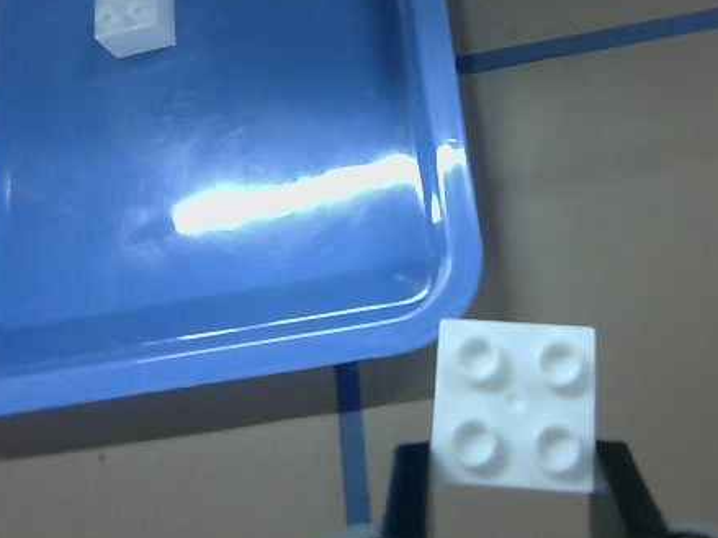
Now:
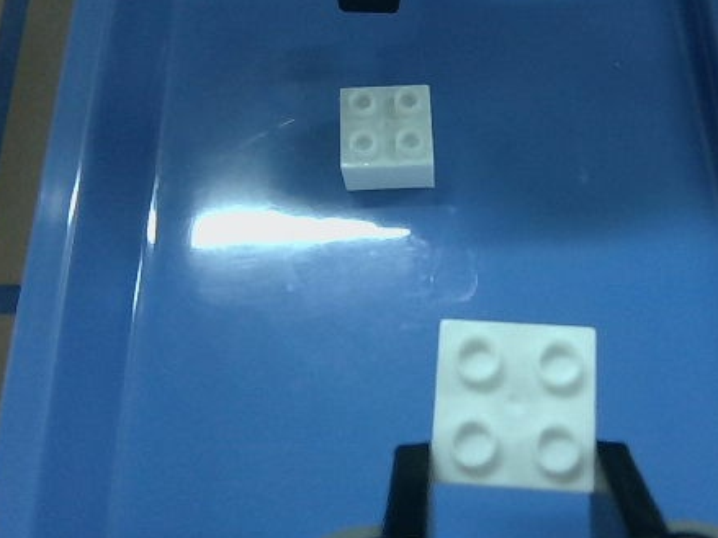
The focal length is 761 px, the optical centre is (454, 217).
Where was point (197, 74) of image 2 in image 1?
[19, 0]
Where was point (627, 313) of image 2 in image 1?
[306, 108]
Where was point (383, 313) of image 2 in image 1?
[140, 136]
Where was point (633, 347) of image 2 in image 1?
[309, 130]
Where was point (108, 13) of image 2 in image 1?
out of view
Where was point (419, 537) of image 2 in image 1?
on the gripper
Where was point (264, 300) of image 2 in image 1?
[63, 141]
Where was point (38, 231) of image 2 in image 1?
out of view
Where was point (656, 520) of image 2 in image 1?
on the gripper
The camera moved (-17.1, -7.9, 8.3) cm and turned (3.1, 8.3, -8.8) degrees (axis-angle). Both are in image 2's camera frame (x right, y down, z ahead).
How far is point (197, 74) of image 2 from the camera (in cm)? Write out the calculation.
In image 1: (19, 0)
Lens distortion: small
Without the rotation = (19, 0) rotated by (-3.1, -8.3, 8.8) degrees = (-92, -52)
Disparity in x = -92 − 197 = -289 px
Pixels from centre = -92 − 454 = -546 px
Depth = (focal length × move right − pixels from centre × move ahead) / disparity = (761 × (-17.1) − (-546) × 8.3) / (-289) = (-13013.1 − (-4531.8)) / (-289) = -8481.3 / (-289) = 29.3 cm
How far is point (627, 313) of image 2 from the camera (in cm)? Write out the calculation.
In image 1: (306, 108)
Lens distortion: small
Without the rotation = (306, 108) rotated by (-3.1, -8.3, 8.8) degrees = (206, 116)
Disparity in x = 206 − 627 = -421 px
Pixels from centre = 206 − 454 = -248 px
Depth = (focal length × move right − pixels from centre × move ahead) / disparity = (761 × (-17.1) − (-248) × 8.3) / (-421) = (-13013.1 − (-2058.4)) / (-421) = -10954.7 / (-421) = 26.0 cm
